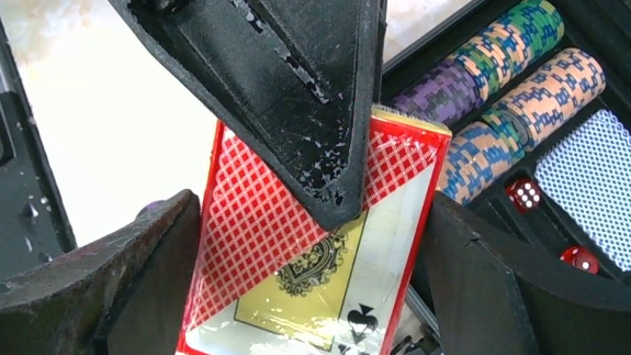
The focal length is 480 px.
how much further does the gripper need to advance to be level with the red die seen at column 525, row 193 9.3 cm
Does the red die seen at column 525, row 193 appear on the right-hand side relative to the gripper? yes
